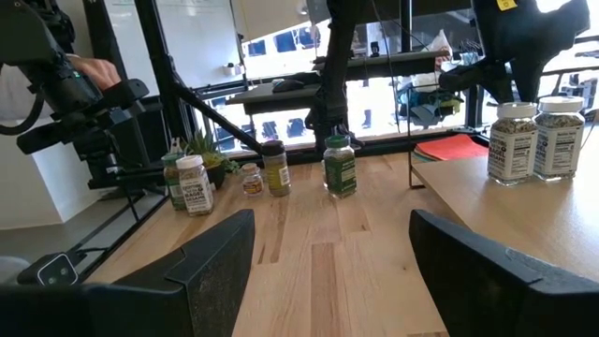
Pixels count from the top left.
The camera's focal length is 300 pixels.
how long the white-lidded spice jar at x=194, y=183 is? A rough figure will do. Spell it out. eleven centimetres
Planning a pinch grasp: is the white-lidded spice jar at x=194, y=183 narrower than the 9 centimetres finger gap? yes
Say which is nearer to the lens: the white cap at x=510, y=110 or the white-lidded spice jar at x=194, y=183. the white cap
